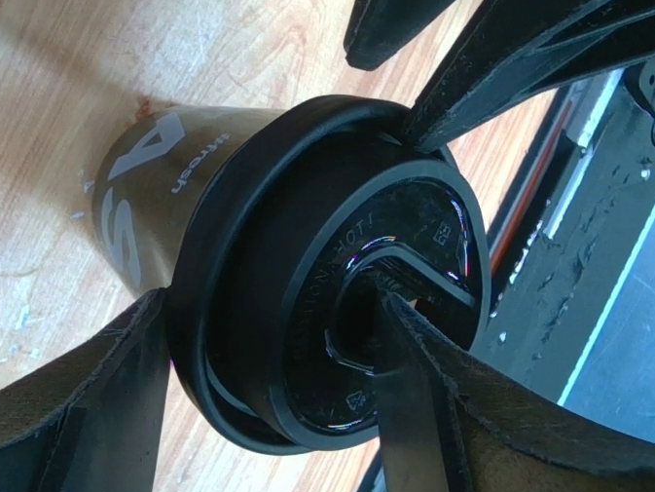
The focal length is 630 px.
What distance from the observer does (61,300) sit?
0.675 feet

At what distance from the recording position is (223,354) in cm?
12.8

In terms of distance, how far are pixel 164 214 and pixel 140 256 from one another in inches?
0.73

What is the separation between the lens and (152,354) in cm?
11.4

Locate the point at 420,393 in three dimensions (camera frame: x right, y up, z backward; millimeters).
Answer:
(13, -21, -94)

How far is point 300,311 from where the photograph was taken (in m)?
0.12

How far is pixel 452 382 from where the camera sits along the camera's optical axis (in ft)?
0.30

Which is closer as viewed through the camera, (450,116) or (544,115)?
(450,116)

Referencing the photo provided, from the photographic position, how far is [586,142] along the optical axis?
38.4 centimetres

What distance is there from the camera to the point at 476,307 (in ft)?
0.53

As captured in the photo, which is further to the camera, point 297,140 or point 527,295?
point 527,295

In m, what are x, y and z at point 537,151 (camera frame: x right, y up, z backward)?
(0.117, 0.053, -0.364)

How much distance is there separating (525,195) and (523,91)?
242mm

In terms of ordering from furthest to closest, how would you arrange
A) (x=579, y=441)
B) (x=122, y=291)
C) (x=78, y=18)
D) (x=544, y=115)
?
(x=544, y=115), (x=122, y=291), (x=78, y=18), (x=579, y=441)

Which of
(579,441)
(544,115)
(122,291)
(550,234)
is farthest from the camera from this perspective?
(550,234)

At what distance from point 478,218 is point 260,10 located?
0.12 m

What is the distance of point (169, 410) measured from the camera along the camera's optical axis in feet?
0.82

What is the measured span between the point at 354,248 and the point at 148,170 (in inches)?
2.68

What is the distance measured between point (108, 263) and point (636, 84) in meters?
0.33

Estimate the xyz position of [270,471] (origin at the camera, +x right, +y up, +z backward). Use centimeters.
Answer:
(-2.7, -10.5, -29.7)

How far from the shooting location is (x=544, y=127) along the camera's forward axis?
1.183ft

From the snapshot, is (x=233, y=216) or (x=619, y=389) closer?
(x=233, y=216)

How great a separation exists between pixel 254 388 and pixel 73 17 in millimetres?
127
